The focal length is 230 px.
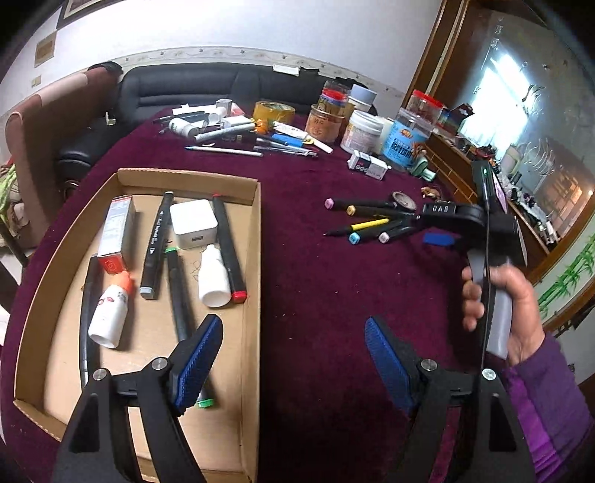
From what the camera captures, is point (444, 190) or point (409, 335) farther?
point (444, 190)

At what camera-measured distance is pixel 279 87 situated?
1158 mm

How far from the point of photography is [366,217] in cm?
34.1

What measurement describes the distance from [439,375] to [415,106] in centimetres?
58.0

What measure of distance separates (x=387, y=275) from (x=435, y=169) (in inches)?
48.85

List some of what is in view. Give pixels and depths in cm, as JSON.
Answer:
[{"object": "black sofa", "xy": [186, 89], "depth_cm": 100.6}, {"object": "cardboard box", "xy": [256, 260], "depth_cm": 19.6}, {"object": "green-capped marker", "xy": [177, 294], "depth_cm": 17.2}]

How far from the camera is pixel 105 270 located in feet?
0.564

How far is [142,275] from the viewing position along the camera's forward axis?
0.564 feet

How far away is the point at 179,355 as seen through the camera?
0.251ft

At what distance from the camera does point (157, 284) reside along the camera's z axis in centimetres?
18.2

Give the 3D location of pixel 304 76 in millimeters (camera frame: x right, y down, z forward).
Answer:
(67, -1202, 1173)

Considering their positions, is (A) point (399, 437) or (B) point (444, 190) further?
(B) point (444, 190)

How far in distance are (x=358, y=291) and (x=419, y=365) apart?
6.94 inches

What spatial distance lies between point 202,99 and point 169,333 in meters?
1.453

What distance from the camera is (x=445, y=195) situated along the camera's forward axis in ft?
1.660

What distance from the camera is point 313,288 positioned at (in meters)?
0.232

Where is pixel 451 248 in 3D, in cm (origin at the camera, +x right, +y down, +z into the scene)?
(22.7, -1.2, 27.3)

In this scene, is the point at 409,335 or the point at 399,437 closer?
the point at 399,437
